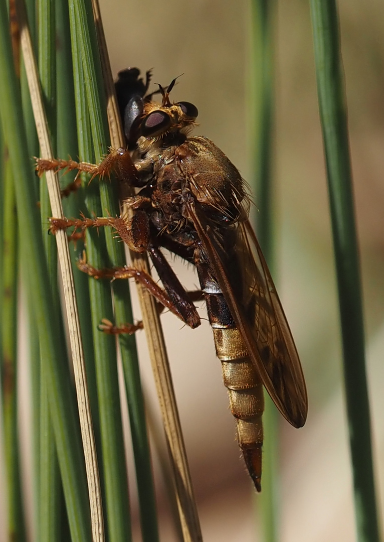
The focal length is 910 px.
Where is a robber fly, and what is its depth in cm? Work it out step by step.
Location: (216, 250)
Endpoints: (132, 68), (258, 488)
Span in pixels = √((258 - 132)² + (488 - 68)²) = 438 px
True span ≈ 2.6 cm
Depth = focal length × true span / span in pixels = 910 × 2.6 / 438 = 5.4 cm
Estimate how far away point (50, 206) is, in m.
0.043
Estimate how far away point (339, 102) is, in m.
0.043
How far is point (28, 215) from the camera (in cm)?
3.9
